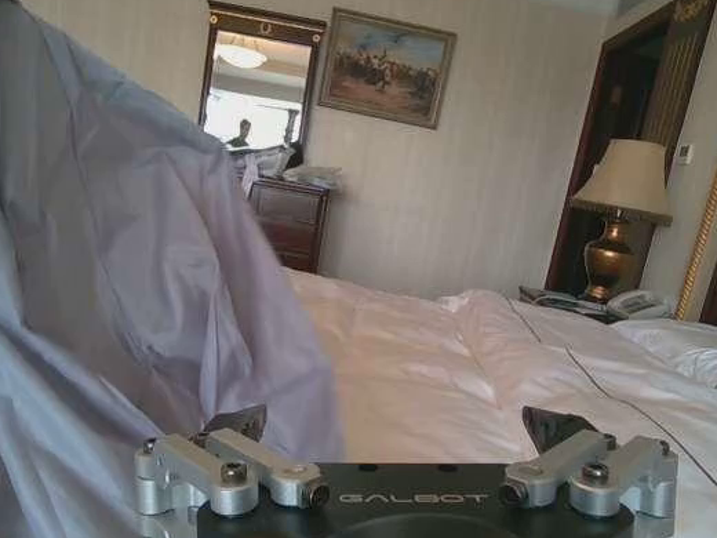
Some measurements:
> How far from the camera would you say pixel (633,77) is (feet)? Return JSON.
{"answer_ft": 11.3}
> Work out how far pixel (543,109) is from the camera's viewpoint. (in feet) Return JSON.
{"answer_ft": 11.9}
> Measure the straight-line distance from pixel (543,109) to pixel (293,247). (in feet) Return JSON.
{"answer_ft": 6.3}
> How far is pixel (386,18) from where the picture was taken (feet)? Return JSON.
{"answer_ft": 11.7}
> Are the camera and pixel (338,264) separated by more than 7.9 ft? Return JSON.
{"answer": true}
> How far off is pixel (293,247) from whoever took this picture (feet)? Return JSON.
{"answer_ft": 10.8}
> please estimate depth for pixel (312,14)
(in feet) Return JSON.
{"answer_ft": 11.7}
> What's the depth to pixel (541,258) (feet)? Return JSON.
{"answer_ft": 12.4}
